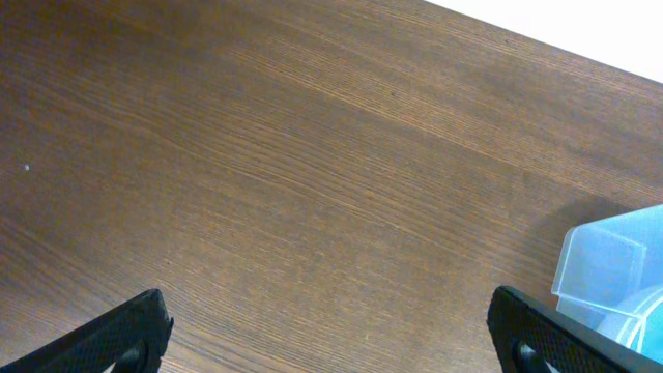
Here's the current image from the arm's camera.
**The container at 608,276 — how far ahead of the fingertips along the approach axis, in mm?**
173 millimetres

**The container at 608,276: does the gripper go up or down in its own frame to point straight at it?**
down

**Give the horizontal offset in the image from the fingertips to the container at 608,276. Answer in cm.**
right: 25.8 centimetres

